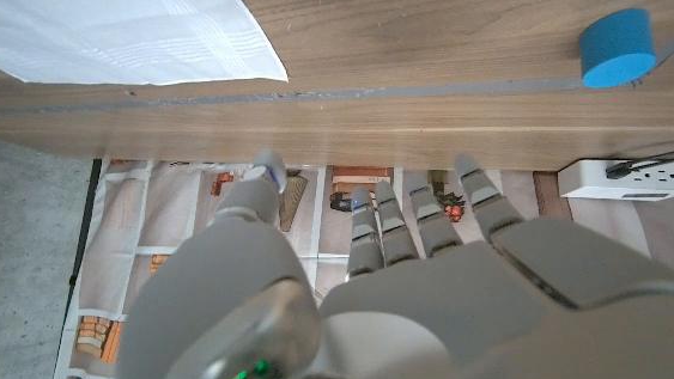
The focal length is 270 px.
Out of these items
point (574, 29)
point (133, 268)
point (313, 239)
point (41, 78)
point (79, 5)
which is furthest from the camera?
point (133, 268)

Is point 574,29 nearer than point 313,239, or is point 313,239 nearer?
point 574,29

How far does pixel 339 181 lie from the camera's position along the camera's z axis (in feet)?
1.917

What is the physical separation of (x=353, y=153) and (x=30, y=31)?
17.08 inches

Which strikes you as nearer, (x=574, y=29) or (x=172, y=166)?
(x=574, y=29)

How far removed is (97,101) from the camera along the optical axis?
17.18 inches

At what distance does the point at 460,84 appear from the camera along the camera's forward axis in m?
0.294

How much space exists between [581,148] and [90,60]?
68.7cm

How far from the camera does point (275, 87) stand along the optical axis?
1.122 feet

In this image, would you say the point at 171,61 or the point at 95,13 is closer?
the point at 95,13

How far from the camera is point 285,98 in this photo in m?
0.364

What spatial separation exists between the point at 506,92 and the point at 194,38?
33.9 centimetres

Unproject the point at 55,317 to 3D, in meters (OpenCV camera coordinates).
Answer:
(-0.801, 0.336, 0.777)

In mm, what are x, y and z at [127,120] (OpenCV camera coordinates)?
(-379, -116, 495)

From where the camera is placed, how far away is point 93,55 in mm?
320

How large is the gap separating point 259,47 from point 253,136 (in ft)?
0.811

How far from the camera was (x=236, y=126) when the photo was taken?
1.531ft

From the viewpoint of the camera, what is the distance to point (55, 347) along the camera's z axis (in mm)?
771

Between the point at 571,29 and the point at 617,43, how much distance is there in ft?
0.110

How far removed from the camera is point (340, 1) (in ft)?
0.706

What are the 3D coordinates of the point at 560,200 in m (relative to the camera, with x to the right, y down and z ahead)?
(0.436, 0.019, 0.507)

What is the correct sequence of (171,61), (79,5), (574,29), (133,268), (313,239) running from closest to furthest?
(574,29), (79,5), (171,61), (313,239), (133,268)

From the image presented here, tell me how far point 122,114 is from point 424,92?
0.498 metres
